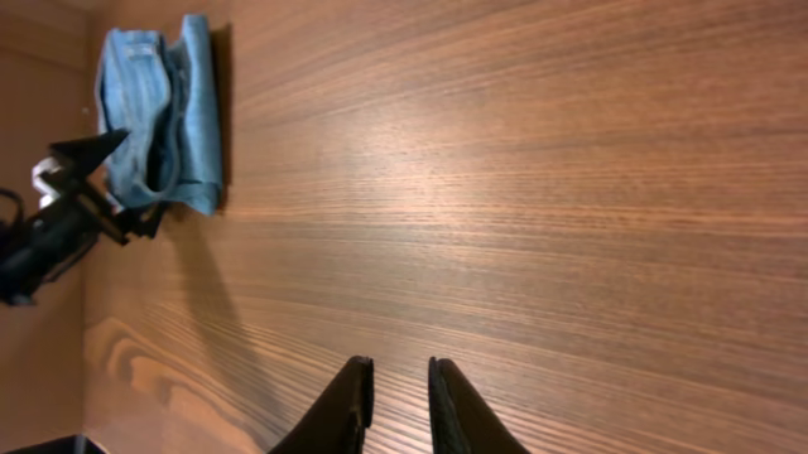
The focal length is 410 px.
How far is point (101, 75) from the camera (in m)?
0.502
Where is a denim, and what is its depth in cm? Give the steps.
Pixel: (155, 87)
Opposite edges: (149, 32), (167, 200)
Span in the image = √((167 − 149)² + (200 − 32)²) = 169 px
True span ≈ 18.8 cm
Distance = focal length × true span ÷ span in the image = 410 × 18.8 ÷ 169 = 45.6 cm
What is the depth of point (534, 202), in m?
0.277
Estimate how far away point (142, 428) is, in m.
0.607
